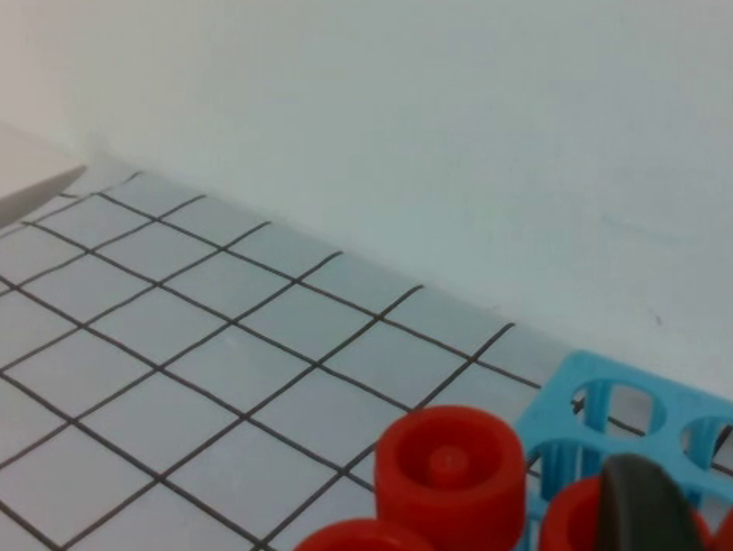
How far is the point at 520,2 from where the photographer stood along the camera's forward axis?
0.332 meters

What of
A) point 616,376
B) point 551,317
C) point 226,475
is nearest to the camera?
point 616,376

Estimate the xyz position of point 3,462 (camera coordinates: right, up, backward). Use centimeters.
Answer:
(-12.6, -6.5, -33.3)

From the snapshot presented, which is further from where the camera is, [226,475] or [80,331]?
[80,331]

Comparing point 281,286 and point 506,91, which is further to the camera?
point 281,286

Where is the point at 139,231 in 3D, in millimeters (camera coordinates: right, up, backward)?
(-113, 22, -471)

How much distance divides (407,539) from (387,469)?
0.021 metres

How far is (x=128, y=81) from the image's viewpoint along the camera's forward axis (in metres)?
0.496

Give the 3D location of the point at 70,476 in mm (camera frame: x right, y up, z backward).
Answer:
(-101, -69, -326)

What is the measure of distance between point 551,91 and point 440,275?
0.106m

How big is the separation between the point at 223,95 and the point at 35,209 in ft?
0.512

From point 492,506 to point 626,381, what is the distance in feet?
0.368

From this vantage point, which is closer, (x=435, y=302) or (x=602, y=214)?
(x=602, y=214)

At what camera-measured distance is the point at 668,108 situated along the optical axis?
0.314m

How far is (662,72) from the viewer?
1.018ft

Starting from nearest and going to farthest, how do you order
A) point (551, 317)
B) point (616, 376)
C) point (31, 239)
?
point (616, 376) < point (551, 317) < point (31, 239)

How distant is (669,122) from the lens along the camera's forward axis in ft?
1.038

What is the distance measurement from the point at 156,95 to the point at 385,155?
147 mm

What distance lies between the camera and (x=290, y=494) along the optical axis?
31.8cm

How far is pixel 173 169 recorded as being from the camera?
50.6 cm

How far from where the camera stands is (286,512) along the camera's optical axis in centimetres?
31.1

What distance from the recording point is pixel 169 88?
478mm

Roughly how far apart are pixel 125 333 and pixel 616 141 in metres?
0.213
